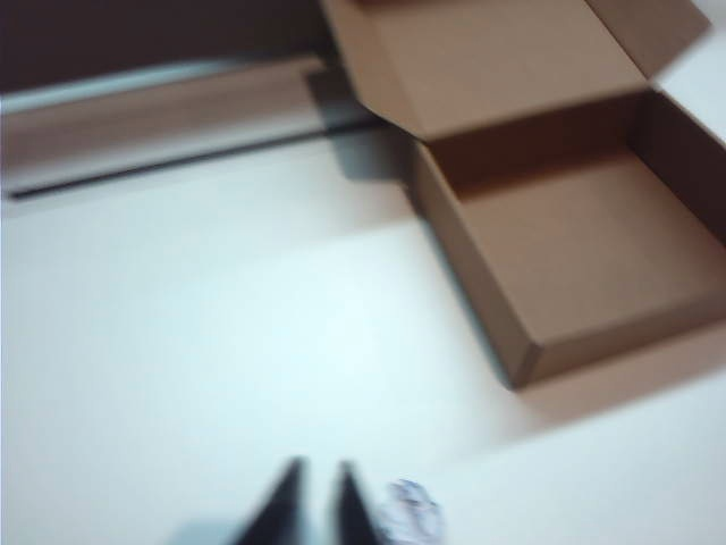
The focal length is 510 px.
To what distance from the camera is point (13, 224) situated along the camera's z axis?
435mm

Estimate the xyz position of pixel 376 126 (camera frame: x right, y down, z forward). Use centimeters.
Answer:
(0.3, -14.1, 49.2)

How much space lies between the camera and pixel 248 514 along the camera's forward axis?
11.54 inches

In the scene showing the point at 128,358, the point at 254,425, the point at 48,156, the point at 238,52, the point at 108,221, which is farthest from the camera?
the point at 238,52

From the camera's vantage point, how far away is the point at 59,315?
0.38m

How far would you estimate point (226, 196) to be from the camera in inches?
17.50

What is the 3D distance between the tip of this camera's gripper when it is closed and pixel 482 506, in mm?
228

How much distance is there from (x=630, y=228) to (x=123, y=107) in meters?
0.49

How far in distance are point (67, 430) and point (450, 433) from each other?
0.24 meters

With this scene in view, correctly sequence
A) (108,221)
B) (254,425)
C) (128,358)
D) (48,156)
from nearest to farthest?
(254,425) < (128,358) < (108,221) < (48,156)

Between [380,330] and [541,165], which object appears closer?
[380,330]

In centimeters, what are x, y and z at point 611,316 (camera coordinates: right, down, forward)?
(16.4, 2.9, 35.5)

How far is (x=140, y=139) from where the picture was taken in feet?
1.62

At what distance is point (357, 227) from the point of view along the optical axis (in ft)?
1.37

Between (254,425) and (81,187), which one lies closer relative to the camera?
(254,425)

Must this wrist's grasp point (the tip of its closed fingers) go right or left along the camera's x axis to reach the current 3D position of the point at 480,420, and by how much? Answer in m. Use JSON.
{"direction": "right", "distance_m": 0.076}

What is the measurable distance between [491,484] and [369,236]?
0.662 ft

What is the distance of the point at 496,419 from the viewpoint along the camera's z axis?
31.9 cm

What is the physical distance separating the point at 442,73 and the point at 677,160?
0.649 ft

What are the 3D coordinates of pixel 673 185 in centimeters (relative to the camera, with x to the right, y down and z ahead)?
(24.3, -7.1, 41.9)

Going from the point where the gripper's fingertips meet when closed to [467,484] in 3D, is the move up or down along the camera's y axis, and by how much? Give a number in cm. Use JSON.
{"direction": "down", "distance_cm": 8.3}

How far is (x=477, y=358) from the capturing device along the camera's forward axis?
344 millimetres

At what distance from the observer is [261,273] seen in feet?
1.29

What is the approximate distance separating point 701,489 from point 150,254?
404 mm

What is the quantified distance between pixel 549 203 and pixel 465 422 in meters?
0.20

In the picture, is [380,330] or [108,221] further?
[108,221]

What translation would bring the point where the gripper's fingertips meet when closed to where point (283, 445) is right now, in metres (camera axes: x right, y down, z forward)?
(-0.045, 0.067, 0.220)
